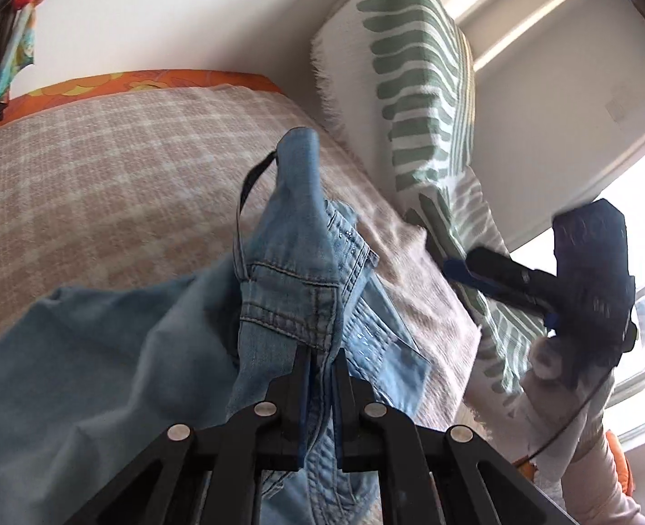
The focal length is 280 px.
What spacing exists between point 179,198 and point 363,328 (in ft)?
0.67

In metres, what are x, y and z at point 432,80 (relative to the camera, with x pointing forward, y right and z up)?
(0.381, 0.189, 0.317)

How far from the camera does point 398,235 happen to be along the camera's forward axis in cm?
39.5

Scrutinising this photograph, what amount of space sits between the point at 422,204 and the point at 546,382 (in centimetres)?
35.9

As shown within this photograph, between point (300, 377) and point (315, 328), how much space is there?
31 mm

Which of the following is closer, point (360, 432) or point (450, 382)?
point (360, 432)

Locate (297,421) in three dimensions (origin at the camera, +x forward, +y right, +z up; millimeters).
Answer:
(71, -7, -45)

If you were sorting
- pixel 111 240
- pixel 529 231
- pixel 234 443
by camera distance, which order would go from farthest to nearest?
pixel 529 231 → pixel 111 240 → pixel 234 443

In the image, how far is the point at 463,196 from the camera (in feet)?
2.58

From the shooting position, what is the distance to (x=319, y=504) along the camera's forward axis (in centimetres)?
13.9

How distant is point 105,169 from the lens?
0.615ft

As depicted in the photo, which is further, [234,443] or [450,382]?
[450,382]

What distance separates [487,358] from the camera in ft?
1.44

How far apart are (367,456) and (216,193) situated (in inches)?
9.83

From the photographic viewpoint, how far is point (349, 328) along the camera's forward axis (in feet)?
0.76

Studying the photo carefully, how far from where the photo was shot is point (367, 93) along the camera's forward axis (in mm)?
425

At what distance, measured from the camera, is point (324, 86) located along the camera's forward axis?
0.43m
